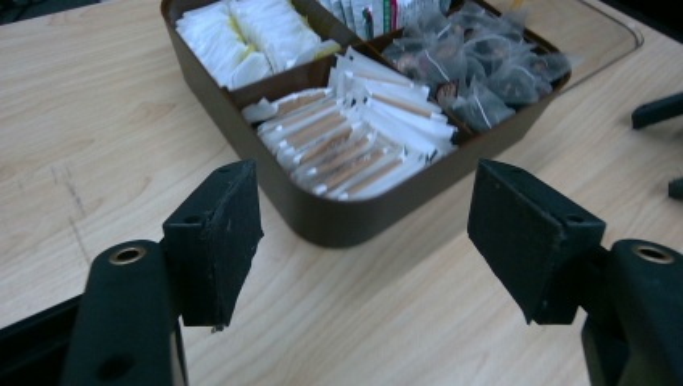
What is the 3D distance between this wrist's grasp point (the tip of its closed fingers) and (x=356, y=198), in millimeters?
91

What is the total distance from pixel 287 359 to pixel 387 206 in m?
0.105

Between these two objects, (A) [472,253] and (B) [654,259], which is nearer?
(B) [654,259]

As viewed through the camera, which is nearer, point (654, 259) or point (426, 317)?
point (654, 259)

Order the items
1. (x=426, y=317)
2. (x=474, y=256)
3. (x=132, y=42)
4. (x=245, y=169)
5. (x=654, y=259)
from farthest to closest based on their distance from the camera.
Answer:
(x=132, y=42)
(x=474, y=256)
(x=426, y=317)
(x=245, y=169)
(x=654, y=259)

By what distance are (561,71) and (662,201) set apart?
143 mm

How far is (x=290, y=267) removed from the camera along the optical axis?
8.99 inches

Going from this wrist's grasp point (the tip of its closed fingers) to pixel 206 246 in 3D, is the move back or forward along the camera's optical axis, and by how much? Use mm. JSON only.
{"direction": "back", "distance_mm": 39}

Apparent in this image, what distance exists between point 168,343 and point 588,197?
1.070 feet

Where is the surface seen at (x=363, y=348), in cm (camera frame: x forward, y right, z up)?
(20.6, 1.3, -9.2)

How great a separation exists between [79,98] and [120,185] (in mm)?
104

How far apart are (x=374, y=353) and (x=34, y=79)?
1.159 ft

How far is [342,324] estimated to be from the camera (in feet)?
0.695

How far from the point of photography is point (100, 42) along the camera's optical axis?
0.331 m

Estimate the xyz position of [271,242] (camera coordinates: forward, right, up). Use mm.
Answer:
(237, -47, -33)

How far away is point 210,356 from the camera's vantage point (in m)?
0.196

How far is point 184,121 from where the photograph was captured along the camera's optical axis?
0.287m

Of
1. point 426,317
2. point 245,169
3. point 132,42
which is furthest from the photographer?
point 132,42

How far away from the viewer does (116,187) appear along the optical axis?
0.248m

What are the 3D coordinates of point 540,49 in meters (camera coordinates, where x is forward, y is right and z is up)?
(0.286, 0.164, 0.119)

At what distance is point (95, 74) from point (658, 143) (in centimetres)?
52.0

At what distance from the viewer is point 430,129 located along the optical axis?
23.4cm

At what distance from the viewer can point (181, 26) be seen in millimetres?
286

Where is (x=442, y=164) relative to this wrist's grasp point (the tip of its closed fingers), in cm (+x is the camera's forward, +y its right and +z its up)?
(10.3, 5.2, 1.9)

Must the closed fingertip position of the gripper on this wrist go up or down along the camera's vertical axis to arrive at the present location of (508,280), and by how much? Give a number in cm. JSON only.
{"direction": "down", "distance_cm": 2.1}

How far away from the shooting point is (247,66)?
0.907 ft

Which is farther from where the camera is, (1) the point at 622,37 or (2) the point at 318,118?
(1) the point at 622,37
